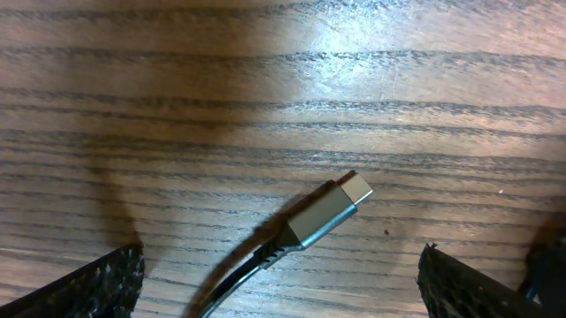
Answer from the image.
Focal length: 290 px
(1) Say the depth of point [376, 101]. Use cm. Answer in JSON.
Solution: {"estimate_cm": 8.7}
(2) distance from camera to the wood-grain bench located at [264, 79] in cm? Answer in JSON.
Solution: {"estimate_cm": 8.1}
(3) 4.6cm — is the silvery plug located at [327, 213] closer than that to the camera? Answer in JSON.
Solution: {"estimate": false}
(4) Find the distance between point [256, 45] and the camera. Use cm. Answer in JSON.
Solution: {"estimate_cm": 7.8}
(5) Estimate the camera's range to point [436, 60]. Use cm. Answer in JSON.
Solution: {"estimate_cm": 8.5}
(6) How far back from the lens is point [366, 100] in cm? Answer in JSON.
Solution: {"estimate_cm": 8.7}
